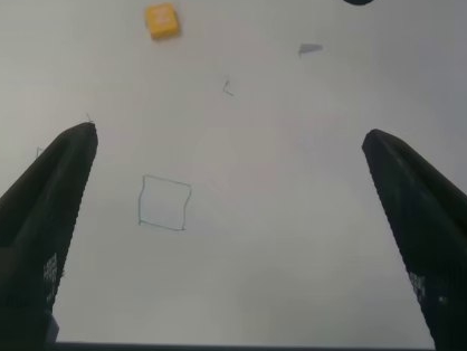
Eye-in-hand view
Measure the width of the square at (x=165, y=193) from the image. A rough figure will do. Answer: 5 cm
